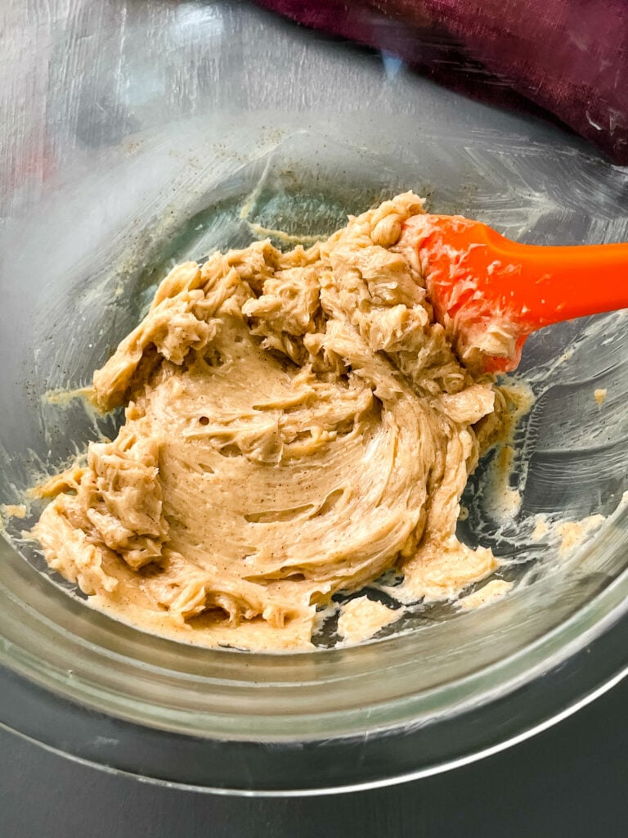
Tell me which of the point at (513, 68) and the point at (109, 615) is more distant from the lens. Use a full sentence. Of the point at (513, 68) and the point at (109, 615), the camera is farther from the point at (513, 68).
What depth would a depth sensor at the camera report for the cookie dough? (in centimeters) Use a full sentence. In this image, the depth of the cookie dough is roughly 32.4 cm.
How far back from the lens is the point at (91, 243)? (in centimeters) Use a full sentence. The depth of the point at (91, 243) is 35.7 cm.
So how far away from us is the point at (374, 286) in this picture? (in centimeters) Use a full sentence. The point at (374, 286) is at a depth of 31.4 cm.
